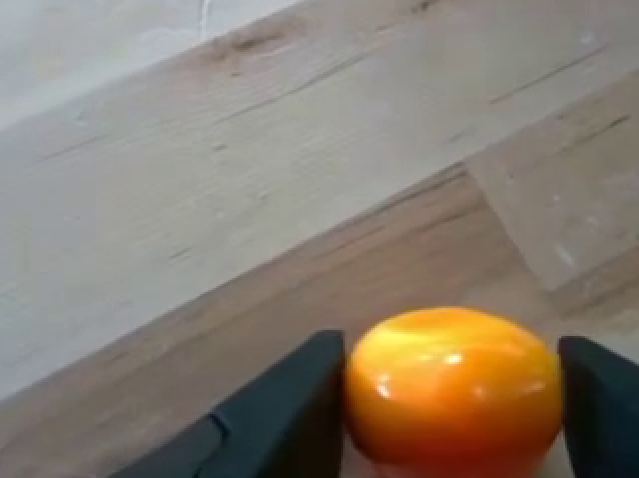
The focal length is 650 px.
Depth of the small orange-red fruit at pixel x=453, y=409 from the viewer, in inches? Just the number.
3.3
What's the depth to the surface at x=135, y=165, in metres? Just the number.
0.117
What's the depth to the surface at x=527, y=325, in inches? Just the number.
4.4
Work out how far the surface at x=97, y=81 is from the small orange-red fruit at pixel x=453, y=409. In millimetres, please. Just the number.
85
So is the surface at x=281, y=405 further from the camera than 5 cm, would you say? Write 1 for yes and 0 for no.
1
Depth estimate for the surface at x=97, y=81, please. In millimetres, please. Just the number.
121
